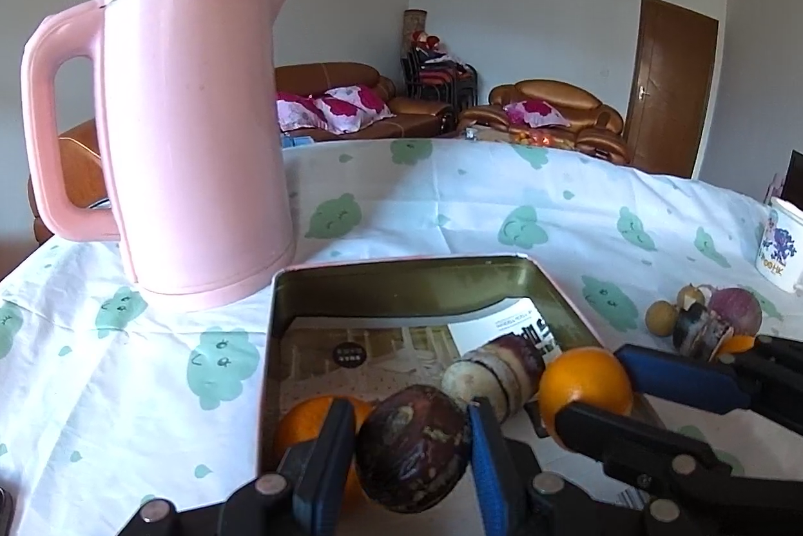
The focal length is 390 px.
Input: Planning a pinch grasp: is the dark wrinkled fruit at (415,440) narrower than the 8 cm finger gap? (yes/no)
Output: yes
